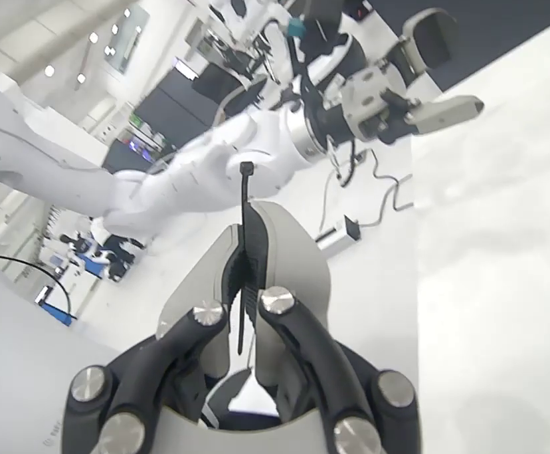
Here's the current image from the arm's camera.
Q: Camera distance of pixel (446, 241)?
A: 0.333 m
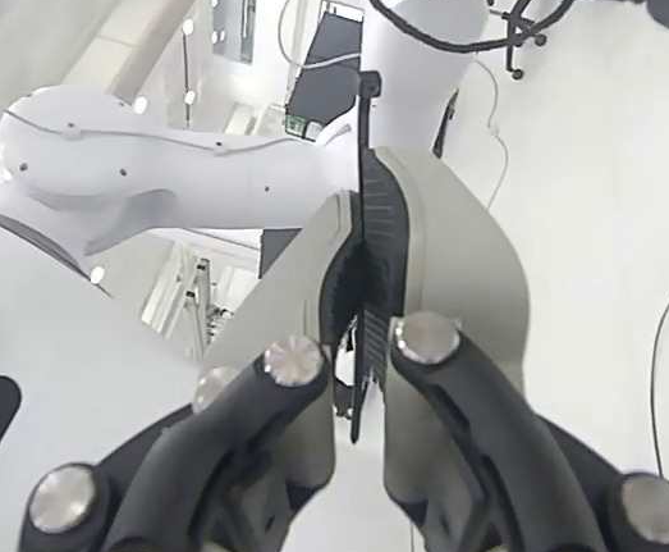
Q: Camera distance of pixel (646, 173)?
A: 1.767 m
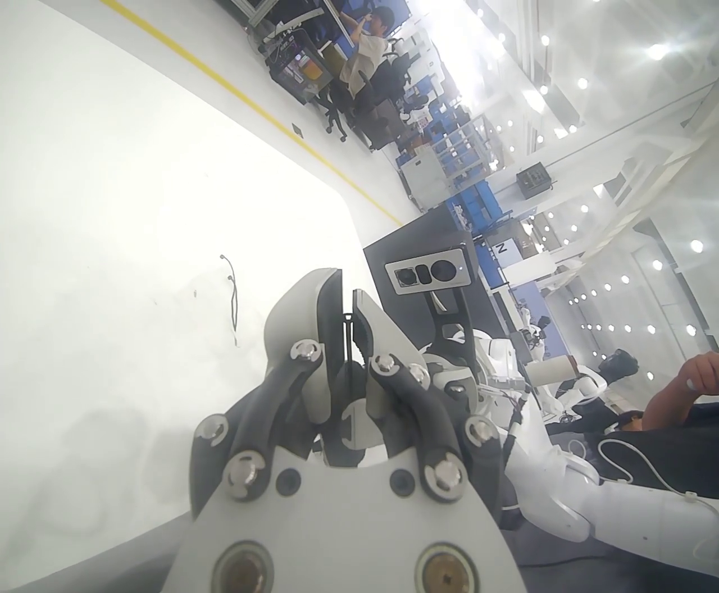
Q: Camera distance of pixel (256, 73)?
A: 2.206 m
